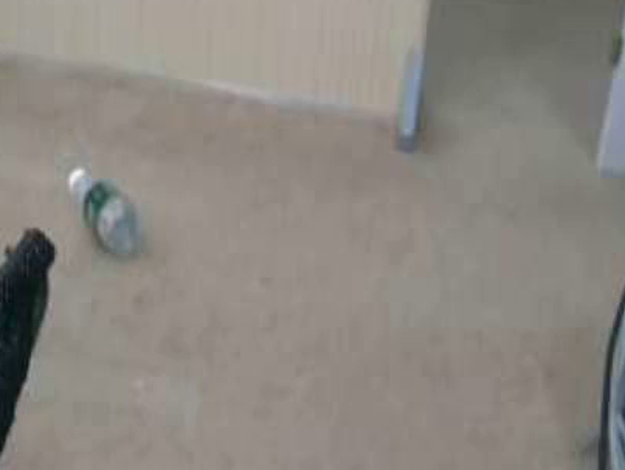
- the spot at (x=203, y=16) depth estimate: 1558 mm
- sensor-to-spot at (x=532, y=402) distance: 897 mm
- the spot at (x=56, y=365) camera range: 856 mm
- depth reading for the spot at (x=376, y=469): 784 mm
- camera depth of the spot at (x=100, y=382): 845 mm
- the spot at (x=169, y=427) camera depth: 799 mm
